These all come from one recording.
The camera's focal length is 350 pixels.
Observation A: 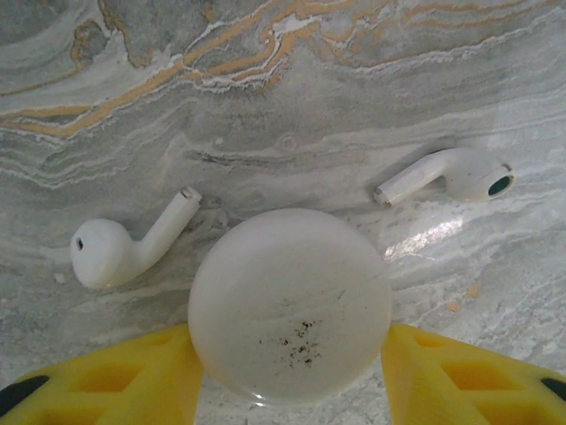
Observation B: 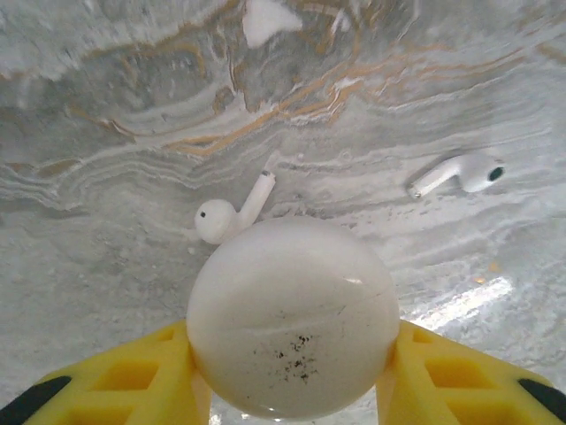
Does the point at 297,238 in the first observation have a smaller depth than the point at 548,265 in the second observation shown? Yes
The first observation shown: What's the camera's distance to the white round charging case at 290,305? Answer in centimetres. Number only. 7.1
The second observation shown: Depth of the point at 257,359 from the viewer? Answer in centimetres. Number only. 7.1
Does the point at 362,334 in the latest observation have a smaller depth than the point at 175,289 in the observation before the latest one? Yes
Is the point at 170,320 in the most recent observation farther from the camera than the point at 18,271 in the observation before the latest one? Yes
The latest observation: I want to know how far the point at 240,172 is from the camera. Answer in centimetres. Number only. 12.8
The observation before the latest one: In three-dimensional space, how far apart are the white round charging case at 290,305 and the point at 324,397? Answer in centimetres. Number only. 2.3
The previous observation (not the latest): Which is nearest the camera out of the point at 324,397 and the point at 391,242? point at 324,397
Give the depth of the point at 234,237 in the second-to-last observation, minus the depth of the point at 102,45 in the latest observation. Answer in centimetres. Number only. -4.9
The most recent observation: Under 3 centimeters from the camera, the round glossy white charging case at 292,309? No
